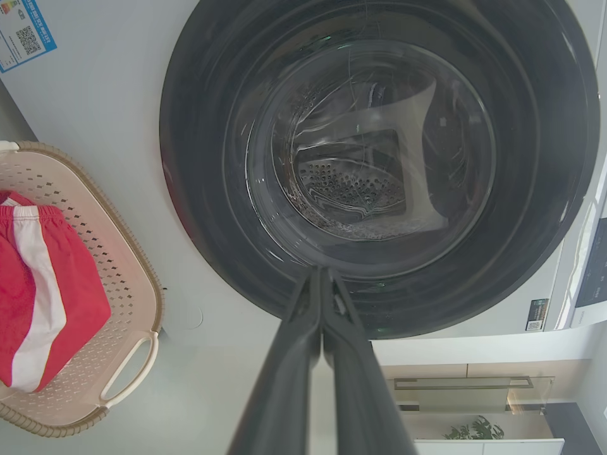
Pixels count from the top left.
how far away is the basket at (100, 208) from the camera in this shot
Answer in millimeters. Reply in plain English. The basket at (100, 208) appears at a camera distance of 355 millimeters.
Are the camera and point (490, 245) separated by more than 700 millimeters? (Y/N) N
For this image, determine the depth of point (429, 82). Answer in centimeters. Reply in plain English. Looking through the camera, point (429, 82) is about 30.2 centimeters away.
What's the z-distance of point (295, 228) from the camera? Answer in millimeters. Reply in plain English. The range from the camera to point (295, 228) is 419 millimeters.
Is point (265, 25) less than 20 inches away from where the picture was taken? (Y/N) Y
